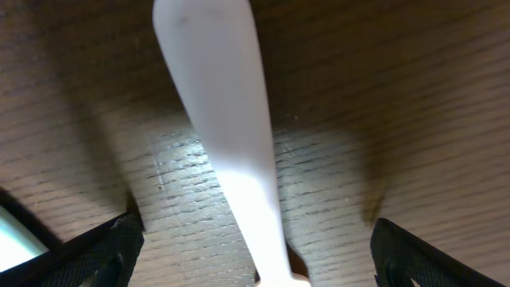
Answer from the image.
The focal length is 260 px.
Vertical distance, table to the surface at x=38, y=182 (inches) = 0
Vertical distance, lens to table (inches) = 3
